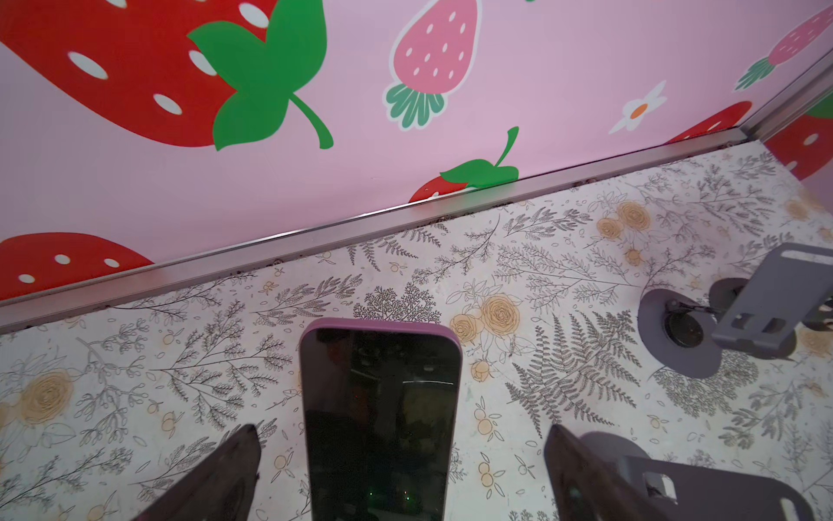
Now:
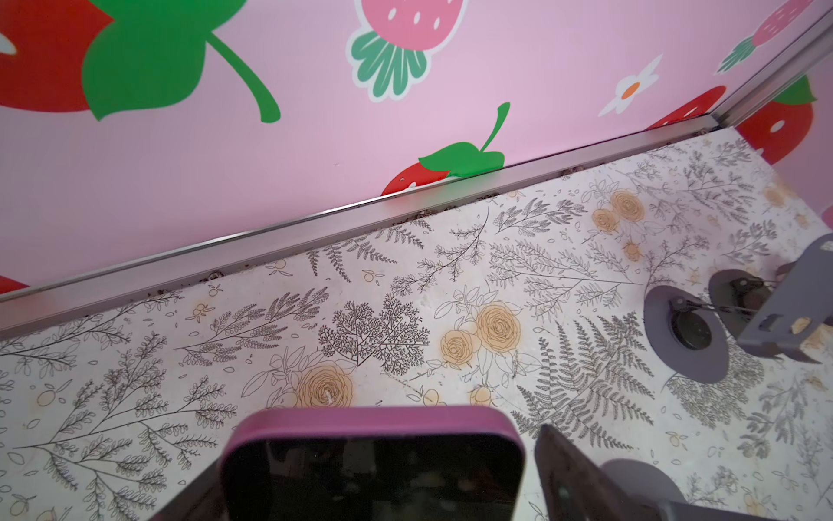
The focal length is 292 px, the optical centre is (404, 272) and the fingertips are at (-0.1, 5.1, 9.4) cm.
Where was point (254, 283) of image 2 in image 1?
[307, 268]
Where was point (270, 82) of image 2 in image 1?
[328, 122]
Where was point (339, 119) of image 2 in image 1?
[376, 144]
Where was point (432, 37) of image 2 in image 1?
[447, 83]
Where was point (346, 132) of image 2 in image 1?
[380, 154]
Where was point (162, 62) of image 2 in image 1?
[261, 113]
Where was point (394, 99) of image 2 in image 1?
[418, 128]
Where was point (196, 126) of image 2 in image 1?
[276, 153]
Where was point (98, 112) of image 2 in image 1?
[218, 146]
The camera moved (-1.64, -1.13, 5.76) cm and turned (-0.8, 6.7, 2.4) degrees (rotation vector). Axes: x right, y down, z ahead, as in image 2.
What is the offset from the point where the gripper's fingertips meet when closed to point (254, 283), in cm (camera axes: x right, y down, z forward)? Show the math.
Same point in image 1: (307, 268)
Lens distortion: small
With the camera's turn undone = (307, 268) rotated by (0.8, -6.7, -2.4) degrees = (267, 269)
Shift in y = 269 − 283 = -14 px
Pixels from centre = 269 − 272 = -3 px
Depth = (focal length × move down − pixels from centre × move ahead) ÷ shift = (292 × (-1.13) − (-3) × 5.76) ÷ (-14) = (-329.96 − (-17.28)) ÷ (-14) = -312.68 ÷ (-14) = 22.3 cm
Right of the camera = (x − centre x) × depth ÷ focal length = (254 − 404) × 22.3 ÷ 292 = -11.5 cm
Down from the camera = (y − centre y) × depth ÷ focal length = (283 − 272) × 22.3 ÷ 292 = 0.8 cm
From the fingertips = (right, down, depth) − fingertips = (-11.5, 0.8, 22.3) − (-0.1, 5.1, 9.4) = (-11.4, -4.3, 12.9) cm
Between the fingers? no
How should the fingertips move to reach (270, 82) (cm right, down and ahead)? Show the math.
Same point in image 1: (328, 122)
Lens distortion: small
With the camera's turn undone = (328, 122) rotated by (0.8, -6.7, -2.4) degrees = (283, 115)
Shift in y = 115 − 82 = 33 px
Pixels from centre = 115 − 272 = -157 px
Depth = (focal length × move down − pixels from centre × move ahead) ÷ shift = (292 × (-1.13) − (-157) × 5.76) ÷ 33 = (-329.96 − (-904.32)) ÷ 33 = 574.36 ÷ 33 = 17.4 cm
Right of the camera ≈ -8.0 cm
Down from the camera ≈ -10.6 cm
From the fingertips = (right, down, depth) − fingertips = (-8.0, -10.6, 17.4) − (-0.1, 5.1, 9.4) = (-7.9, -15.7, 8.0) cm
Between the fingers? no
